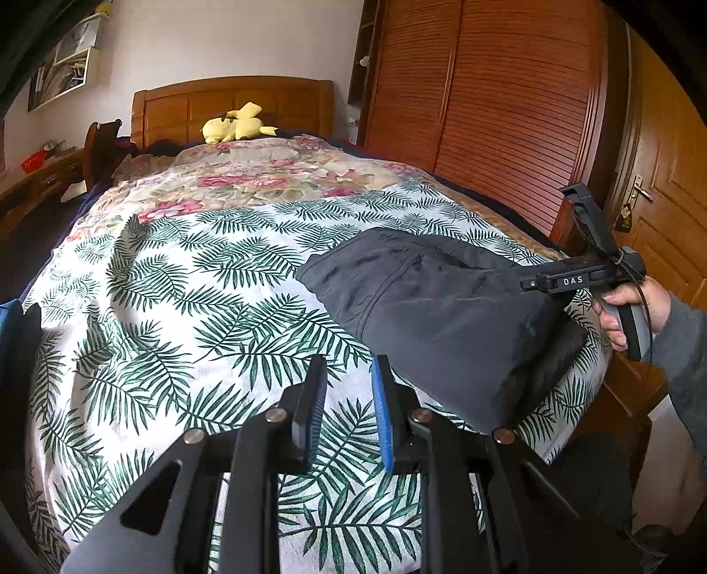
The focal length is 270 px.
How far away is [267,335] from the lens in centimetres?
31.3

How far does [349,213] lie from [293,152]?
34.87 inches

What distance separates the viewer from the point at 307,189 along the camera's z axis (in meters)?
0.812

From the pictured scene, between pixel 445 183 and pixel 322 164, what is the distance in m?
0.545

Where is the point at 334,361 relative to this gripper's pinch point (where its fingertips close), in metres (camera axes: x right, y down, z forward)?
(-0.018, 0.039, 0.159)

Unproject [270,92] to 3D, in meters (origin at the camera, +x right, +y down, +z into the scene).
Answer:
(-0.540, -1.355, 1.397)

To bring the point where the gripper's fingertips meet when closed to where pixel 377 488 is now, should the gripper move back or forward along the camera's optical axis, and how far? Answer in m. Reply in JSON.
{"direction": "forward", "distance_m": 0.048}

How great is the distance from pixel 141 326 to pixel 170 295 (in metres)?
0.073

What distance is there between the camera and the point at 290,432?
0.076 m

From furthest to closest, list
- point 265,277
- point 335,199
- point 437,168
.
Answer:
point 437,168
point 335,199
point 265,277

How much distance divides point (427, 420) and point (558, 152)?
0.992 metres

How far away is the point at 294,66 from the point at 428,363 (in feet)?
6.869

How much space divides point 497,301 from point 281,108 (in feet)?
6.154

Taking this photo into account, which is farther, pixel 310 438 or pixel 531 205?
pixel 531 205

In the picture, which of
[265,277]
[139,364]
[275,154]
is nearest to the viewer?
[139,364]

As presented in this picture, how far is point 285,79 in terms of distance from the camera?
139.4 cm

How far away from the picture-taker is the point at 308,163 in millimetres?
1081

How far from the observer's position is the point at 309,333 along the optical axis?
1.063 feet

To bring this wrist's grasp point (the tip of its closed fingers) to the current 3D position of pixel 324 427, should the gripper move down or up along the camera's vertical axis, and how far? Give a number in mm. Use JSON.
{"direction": "down", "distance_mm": 83}

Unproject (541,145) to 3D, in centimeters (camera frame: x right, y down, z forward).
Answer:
(65.5, -51.3, 65.6)

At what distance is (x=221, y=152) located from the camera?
3.897 feet

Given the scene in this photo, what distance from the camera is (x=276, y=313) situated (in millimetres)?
348

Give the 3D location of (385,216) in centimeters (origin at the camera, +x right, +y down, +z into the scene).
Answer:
(8.8, -19.9, 67.2)

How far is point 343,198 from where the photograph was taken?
74.9 cm

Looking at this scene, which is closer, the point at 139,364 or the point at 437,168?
the point at 139,364

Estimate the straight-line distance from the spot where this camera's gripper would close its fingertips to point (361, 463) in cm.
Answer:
12.5
